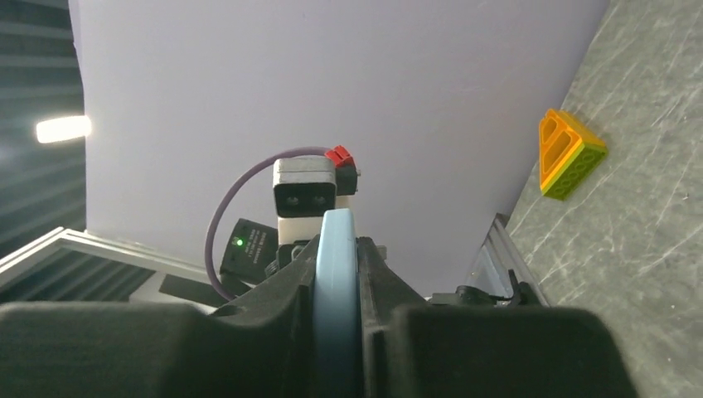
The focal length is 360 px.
Query: Give me the range from the camera to the case @ column 336, row 274. Measure in inches.
Result: Maybe 4.2 in.
